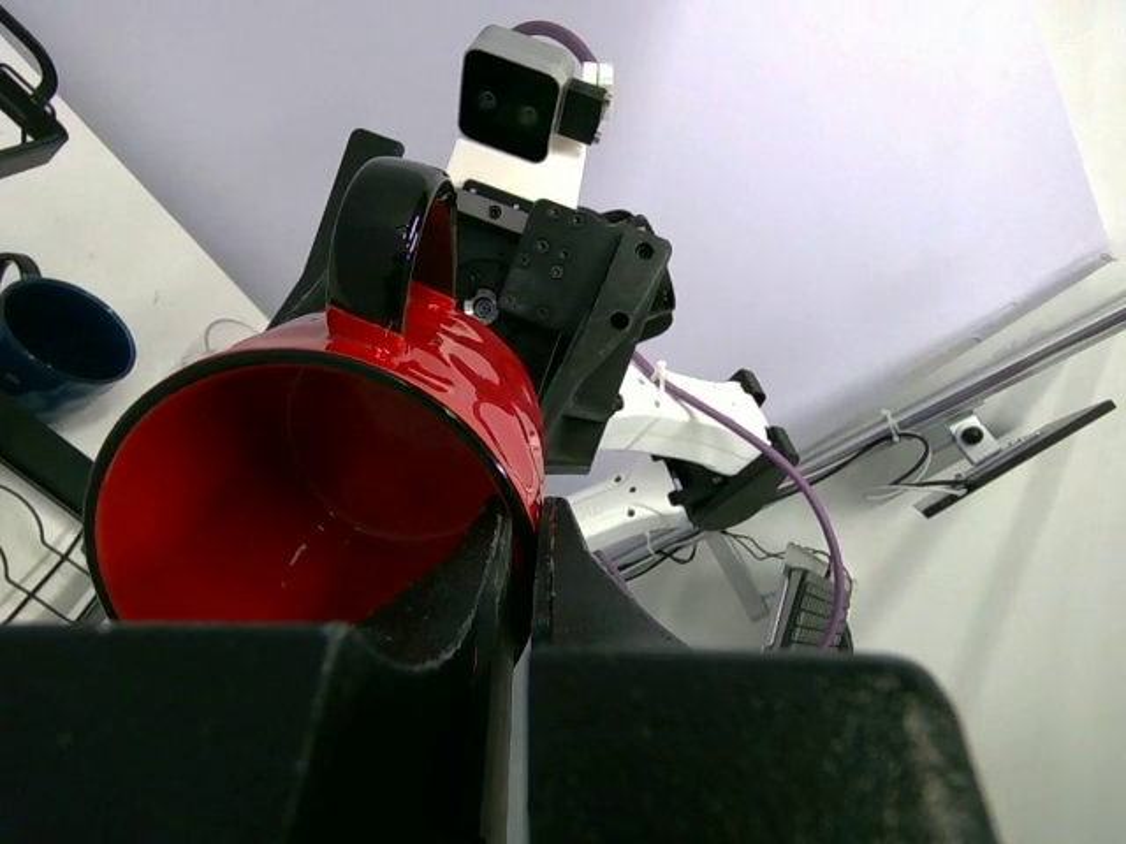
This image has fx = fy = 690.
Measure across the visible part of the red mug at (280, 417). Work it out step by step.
Physical size ≈ 8.7 cm
Edges: (92, 477), (507, 346)
Size in pixels = sqrt((507 - 92)^2 + (477 - 346)^2) = 435 px
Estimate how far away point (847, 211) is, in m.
0.806
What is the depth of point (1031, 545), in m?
1.086
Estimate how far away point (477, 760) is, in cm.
6.7
